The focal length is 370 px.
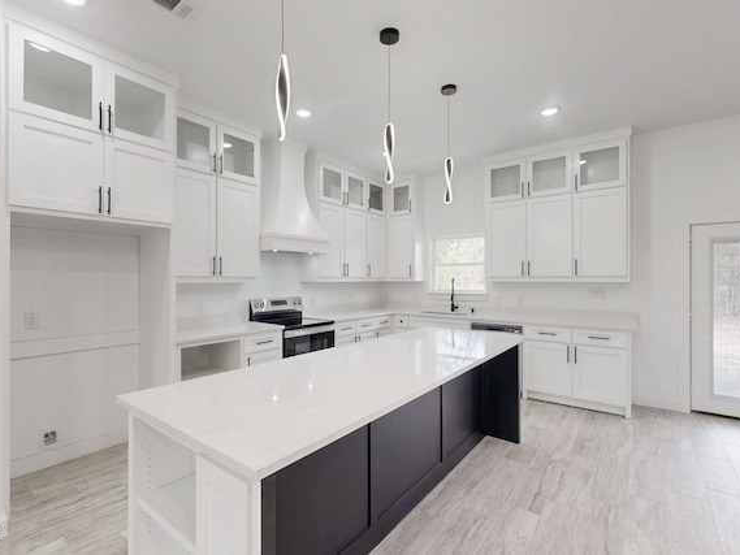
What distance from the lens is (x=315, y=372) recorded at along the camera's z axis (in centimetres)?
193

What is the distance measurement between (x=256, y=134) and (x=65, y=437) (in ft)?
10.1

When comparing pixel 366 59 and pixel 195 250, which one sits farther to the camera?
pixel 195 250

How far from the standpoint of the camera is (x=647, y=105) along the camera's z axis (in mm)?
3403

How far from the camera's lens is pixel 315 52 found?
8.28 feet

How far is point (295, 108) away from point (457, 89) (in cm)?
143

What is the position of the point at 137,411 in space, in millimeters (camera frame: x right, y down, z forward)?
(-888, 510, 1382)

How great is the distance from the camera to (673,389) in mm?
3983

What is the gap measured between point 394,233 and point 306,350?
98.3 inches

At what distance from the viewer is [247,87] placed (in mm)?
2973

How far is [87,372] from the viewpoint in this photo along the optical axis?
2869 millimetres

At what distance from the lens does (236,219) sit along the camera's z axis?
3.57m

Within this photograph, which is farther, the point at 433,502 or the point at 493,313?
the point at 493,313

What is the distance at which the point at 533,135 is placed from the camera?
13.3ft

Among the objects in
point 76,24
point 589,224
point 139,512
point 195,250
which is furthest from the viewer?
point 589,224

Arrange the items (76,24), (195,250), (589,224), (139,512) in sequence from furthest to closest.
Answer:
(589,224), (195,250), (76,24), (139,512)

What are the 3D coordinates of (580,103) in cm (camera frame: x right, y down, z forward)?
(185, -153, 331)

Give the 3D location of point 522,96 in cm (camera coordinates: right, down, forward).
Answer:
(129, -153, 318)

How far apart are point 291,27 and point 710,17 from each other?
2.50 meters

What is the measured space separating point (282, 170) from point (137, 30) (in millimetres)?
1900

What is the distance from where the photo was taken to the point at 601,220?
4036 mm

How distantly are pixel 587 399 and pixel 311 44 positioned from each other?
164 inches
